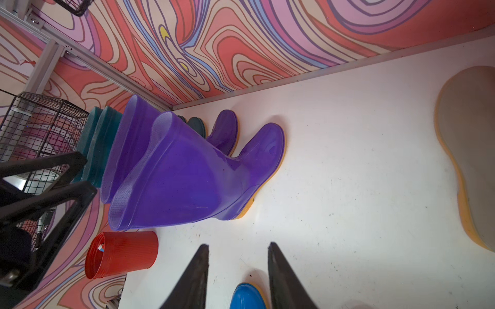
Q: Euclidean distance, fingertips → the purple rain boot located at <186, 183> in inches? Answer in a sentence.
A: The purple rain boot located at <186, 183> lies roughly 7.5 in from the fingertips.
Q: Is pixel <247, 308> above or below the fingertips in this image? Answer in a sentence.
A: Pixel <247, 308> appears below the fingertips in the image.
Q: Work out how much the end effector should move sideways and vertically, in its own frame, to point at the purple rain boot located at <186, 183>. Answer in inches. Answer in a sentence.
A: To center the purple rain boot located at <186, 183> on the tool axis, the gripper moves 3.2 in to the left and 2.7 in down.
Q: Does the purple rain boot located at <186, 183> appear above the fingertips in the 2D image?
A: Yes.
